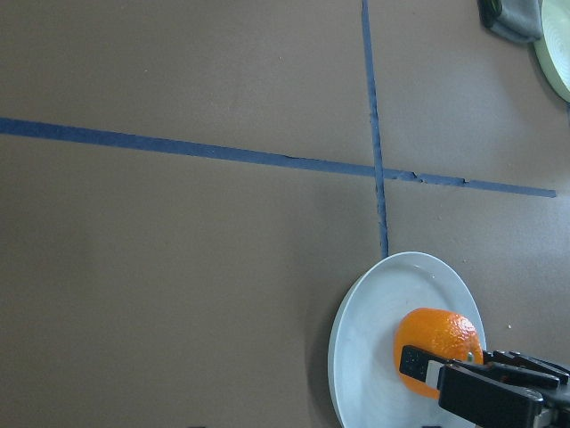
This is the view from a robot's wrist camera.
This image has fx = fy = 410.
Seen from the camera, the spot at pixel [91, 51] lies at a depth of 27.5 centimetres.
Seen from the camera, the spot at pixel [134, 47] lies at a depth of 29.1 centimetres.
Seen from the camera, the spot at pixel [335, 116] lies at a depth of 37.8 centimetres.
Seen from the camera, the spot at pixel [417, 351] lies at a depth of 32.6 centimetres.
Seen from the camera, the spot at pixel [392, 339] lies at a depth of 37.1 centimetres.
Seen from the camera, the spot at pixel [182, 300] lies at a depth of 28.3 centimetres.
